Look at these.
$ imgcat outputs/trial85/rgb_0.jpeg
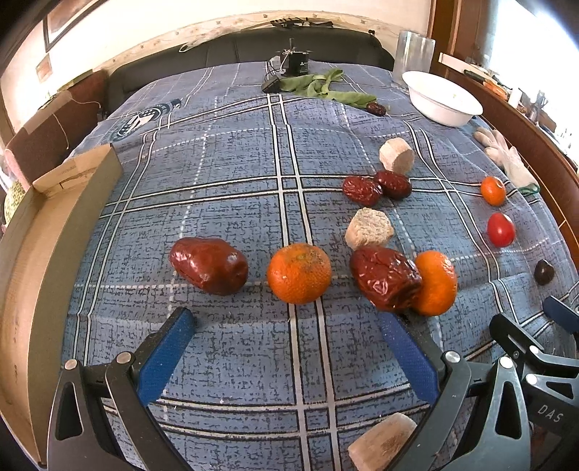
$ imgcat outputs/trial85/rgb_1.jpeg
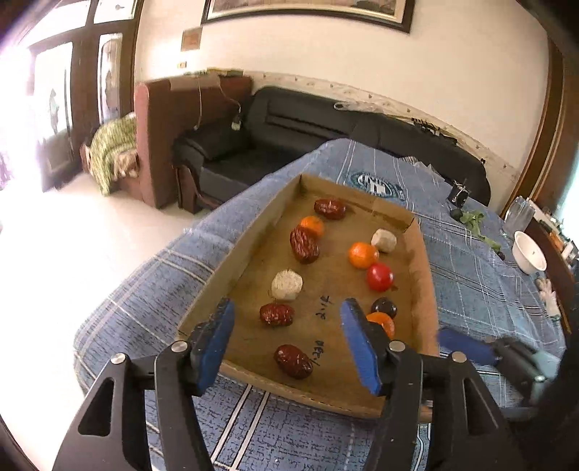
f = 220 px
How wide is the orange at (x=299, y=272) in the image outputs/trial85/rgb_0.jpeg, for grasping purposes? 0.031 m.
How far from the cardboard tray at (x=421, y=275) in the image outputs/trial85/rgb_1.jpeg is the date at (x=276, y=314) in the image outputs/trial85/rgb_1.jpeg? 0.182 m.
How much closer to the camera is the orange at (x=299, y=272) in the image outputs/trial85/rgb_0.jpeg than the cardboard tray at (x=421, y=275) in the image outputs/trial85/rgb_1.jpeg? 0.135 m.
